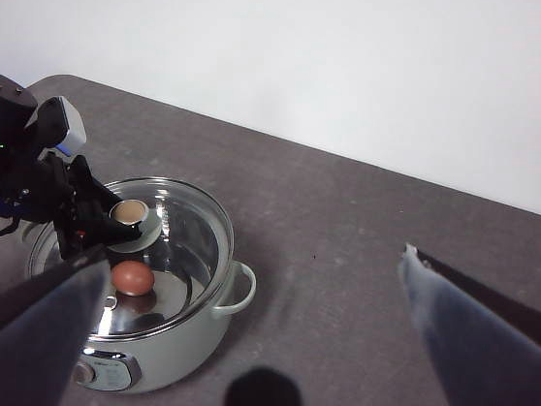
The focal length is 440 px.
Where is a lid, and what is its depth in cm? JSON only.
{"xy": [185, 227], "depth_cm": 60.6}
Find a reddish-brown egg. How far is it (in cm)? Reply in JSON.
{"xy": [133, 277], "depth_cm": 54.1}
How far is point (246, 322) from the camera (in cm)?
61.5
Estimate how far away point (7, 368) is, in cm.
8.4
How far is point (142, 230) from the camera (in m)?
0.49
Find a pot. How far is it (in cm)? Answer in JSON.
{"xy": [180, 348], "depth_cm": 48.2}
